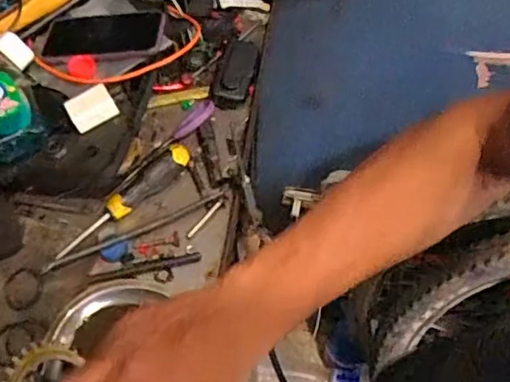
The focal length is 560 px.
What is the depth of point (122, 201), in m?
0.64
